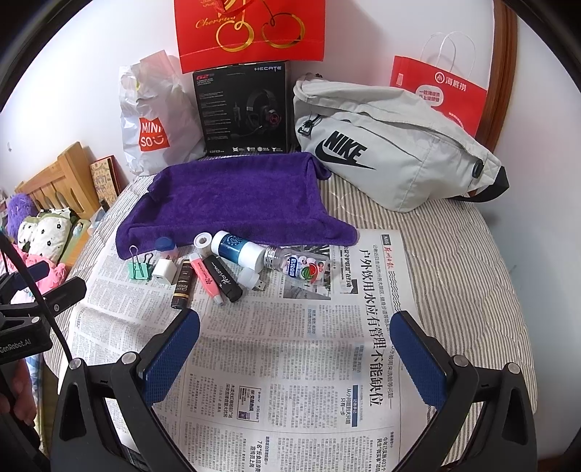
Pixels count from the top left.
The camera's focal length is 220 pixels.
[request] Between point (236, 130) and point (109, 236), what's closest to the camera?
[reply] point (109, 236)
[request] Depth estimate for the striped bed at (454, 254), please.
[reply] 12.5 inches
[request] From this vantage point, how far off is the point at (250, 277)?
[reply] 10.8 inches
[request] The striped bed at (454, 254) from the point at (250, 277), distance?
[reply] 13.2 inches
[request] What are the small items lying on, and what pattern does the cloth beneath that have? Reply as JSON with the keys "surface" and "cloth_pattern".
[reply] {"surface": "newspaper", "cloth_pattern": "striped"}
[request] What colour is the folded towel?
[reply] The folded towel is purple.
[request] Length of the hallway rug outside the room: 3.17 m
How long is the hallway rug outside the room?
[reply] The hallway rug is 3.17 m long.
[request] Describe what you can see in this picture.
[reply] Small items including bottles, markers and binder clips lie on a newspaper beside a folded purple towel, with a headset box, a white and grey Nike bag and several shopping bags behind them, and black gripper fingers in the foreground.
